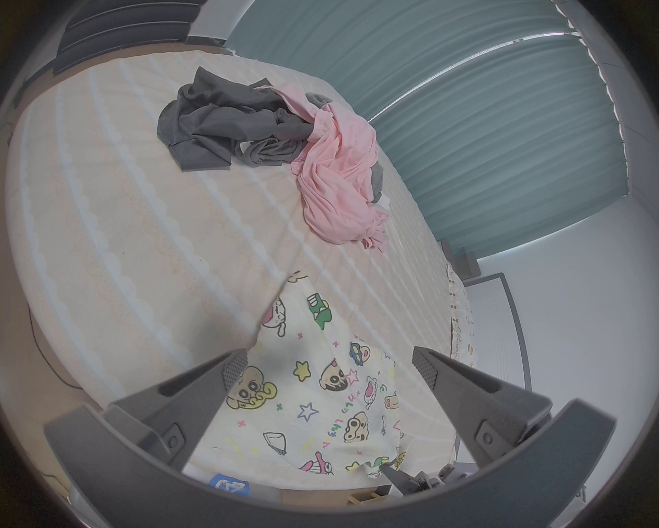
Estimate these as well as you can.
the surface at 379,201 distance to camera (meters): 0.56
distance from camera to the surface at 231,167 (meters): 0.24
lens-to-surface at 472,206 distance (meters): 1.25
